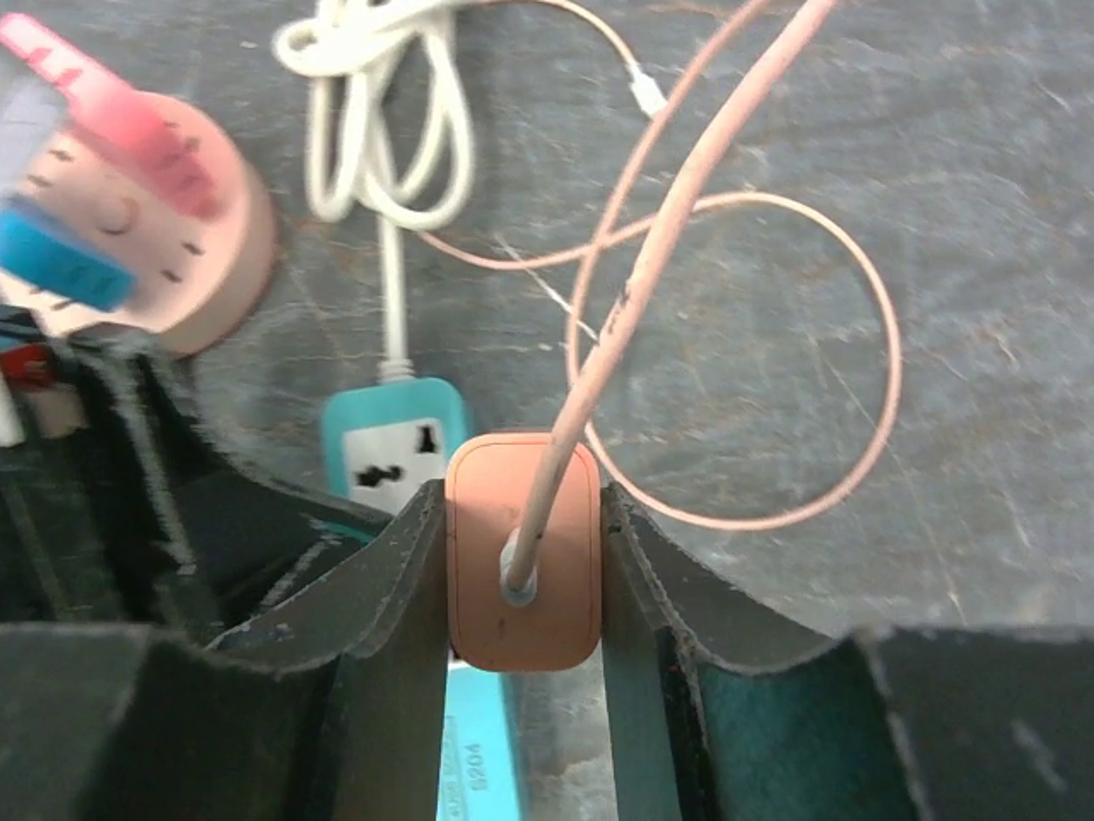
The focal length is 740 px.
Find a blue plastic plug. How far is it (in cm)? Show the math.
Position in the image: (28, 243)
Endpoints: (38, 286), (75, 235)
Span in pixels = √((75 - 38)² + (286 - 235)²) = 63 px
Physical span ≈ 1.9 cm
Distance = focal length × physical span / span in pixels = 740 × 1.9 / 63 = 22.3 cm
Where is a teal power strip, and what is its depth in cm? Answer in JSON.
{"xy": [486, 787], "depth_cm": 23.3}
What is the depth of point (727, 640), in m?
0.072
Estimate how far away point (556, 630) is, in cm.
12.9
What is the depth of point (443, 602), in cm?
12.9
